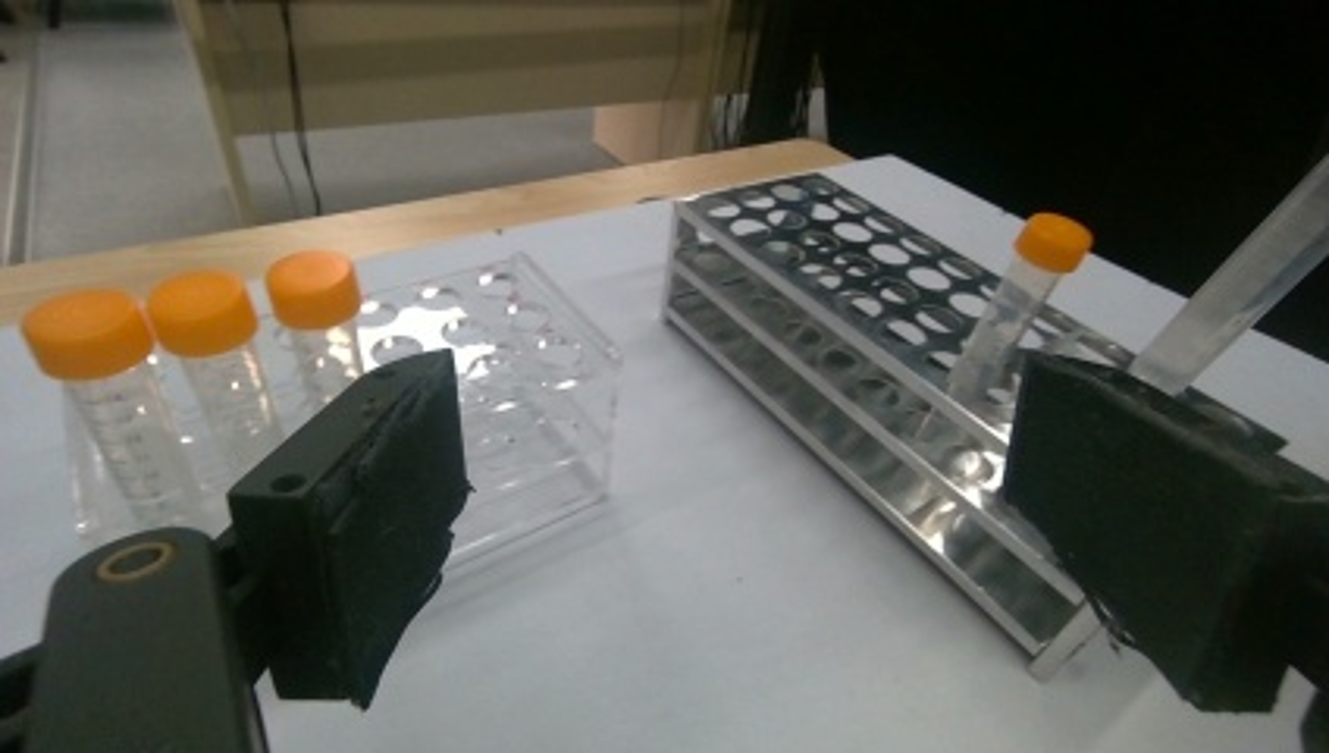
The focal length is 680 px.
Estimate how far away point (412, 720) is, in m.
0.20
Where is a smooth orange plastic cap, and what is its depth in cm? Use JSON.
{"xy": [86, 331], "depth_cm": 14.3}
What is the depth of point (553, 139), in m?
2.36
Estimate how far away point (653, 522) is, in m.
0.27
